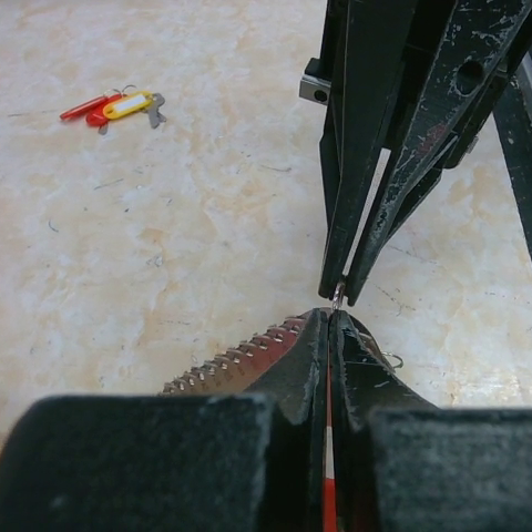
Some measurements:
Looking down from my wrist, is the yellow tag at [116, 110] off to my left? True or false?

true

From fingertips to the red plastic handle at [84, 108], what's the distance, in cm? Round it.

40

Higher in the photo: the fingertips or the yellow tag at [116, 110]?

the yellow tag at [116, 110]

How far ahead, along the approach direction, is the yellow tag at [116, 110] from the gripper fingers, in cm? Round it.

30

